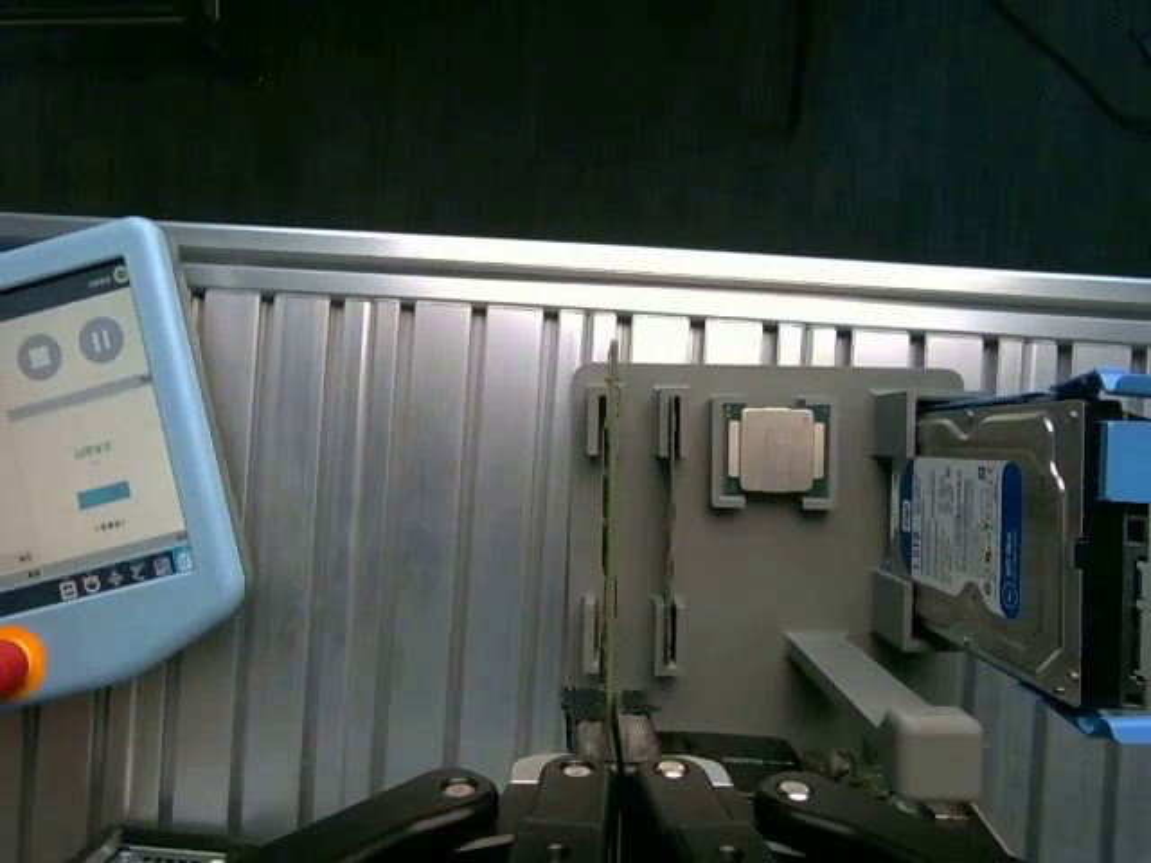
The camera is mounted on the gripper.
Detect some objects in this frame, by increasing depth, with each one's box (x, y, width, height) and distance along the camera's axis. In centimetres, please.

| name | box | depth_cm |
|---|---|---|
| silver hard drive | [892, 401, 194, 306] | 27.7 |
| blue tablet controller | [0, 219, 246, 488] | 35.5 |

